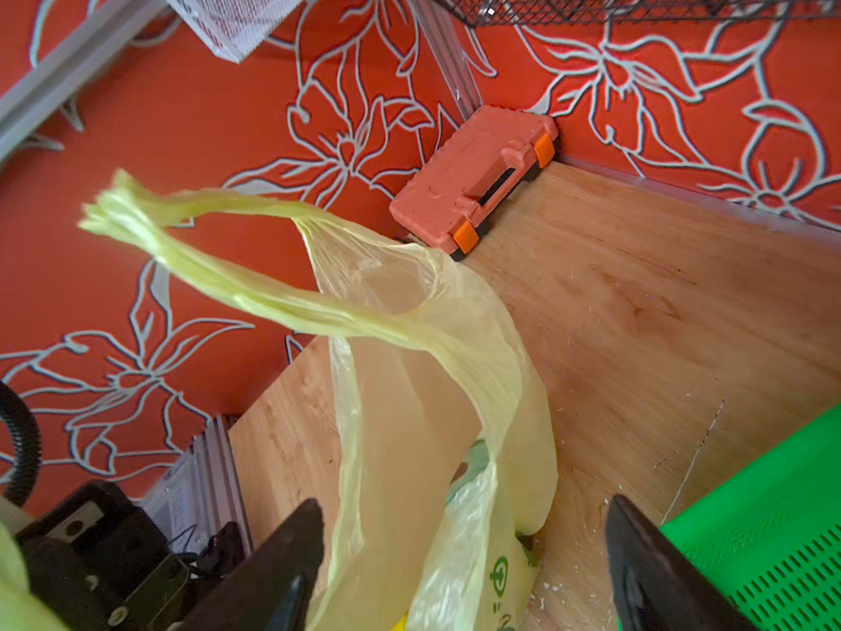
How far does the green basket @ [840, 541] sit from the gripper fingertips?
About 34.0 cm straight-line.
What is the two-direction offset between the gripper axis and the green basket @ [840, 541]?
It's 27.5 cm right and 17.0 cm down.
